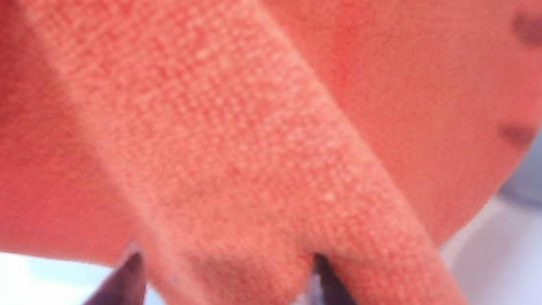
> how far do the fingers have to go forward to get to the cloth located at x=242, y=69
Approx. 0.7 cm
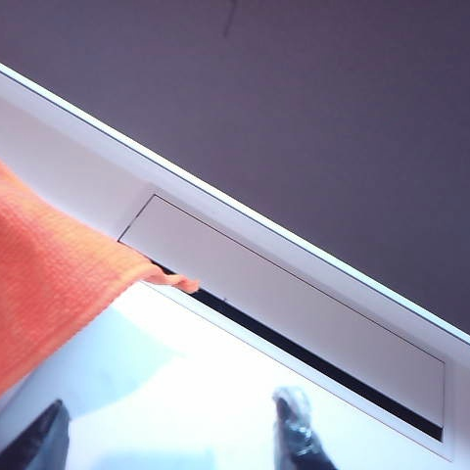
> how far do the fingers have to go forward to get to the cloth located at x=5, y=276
Approx. 7.2 cm
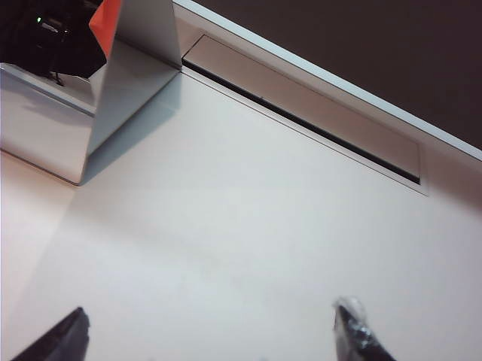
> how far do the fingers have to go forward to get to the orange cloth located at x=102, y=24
Approx. 18.5 cm
